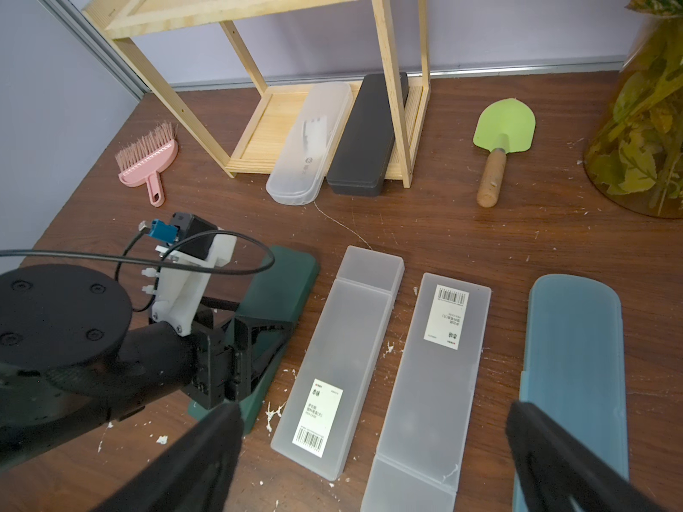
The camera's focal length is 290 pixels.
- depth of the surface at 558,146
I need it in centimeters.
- Roughly 35.3 cm.
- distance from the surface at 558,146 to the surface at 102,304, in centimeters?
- It's about 48.2 cm.
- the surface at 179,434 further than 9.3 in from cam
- Yes.
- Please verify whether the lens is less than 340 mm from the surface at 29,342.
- Yes.
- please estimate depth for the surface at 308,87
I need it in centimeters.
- 50.5 cm.
